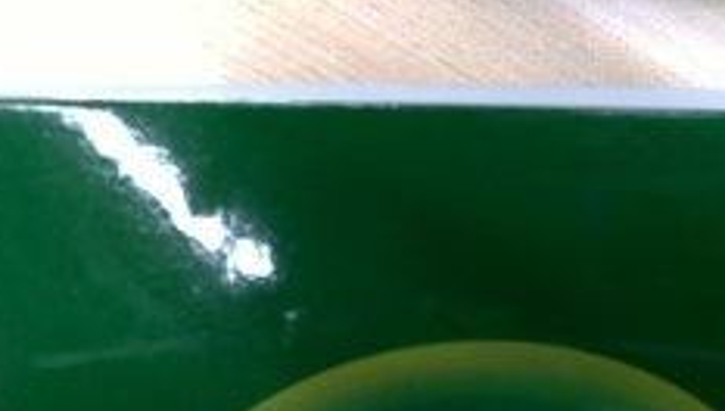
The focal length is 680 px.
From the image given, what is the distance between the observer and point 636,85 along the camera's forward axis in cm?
13.2

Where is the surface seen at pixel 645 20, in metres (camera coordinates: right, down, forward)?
(0.052, -0.034, 0.131)

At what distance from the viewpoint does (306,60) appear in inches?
5.06

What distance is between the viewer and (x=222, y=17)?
127 mm

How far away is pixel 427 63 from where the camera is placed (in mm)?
130

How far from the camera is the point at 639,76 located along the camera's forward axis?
0.432ft

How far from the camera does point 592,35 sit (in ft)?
0.428

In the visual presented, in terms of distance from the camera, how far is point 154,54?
0.127 metres

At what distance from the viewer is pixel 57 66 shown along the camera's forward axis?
127mm

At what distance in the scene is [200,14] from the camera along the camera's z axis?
4.99 inches
